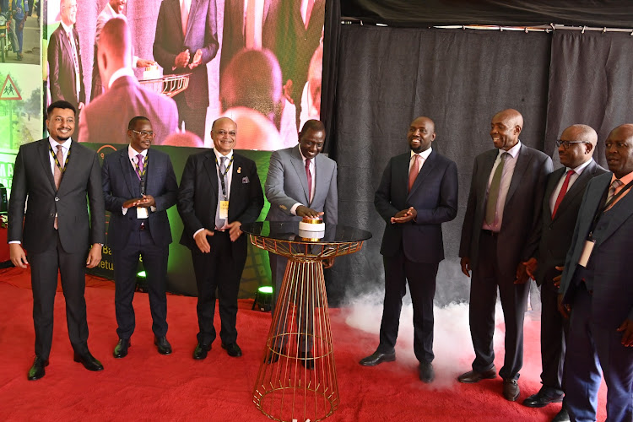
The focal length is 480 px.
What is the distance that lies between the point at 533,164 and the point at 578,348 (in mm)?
1266

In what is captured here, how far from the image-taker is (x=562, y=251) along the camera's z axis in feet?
10.1

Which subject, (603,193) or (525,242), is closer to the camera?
(603,193)

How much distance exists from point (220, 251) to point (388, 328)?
4.95 ft

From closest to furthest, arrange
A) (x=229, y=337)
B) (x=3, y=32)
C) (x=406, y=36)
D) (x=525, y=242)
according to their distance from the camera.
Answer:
(x=525, y=242), (x=229, y=337), (x=406, y=36), (x=3, y=32)

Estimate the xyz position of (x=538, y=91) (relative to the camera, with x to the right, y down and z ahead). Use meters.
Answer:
(2.34, -1.26, 5.05)

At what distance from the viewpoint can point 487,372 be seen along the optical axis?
3.72m

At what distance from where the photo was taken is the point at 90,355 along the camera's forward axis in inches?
145

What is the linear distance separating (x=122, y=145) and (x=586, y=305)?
5208 millimetres

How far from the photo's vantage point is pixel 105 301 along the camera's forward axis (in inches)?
210

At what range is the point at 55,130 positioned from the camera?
329 centimetres

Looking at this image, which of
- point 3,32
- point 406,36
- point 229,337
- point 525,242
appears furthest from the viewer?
point 3,32

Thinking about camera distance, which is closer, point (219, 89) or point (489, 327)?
point (489, 327)

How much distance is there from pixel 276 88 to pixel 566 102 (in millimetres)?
3087

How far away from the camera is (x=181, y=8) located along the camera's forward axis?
552 centimetres

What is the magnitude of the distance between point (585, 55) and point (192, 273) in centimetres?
494

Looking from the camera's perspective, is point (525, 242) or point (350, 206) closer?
point (525, 242)

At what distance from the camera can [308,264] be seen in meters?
3.26

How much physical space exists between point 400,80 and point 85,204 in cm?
340

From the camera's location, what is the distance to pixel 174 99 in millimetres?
5664

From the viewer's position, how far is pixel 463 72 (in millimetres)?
5121

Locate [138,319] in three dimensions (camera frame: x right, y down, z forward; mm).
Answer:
(-1768, 1079, 4773)

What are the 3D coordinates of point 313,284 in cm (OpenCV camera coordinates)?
(-2, 49, 320)
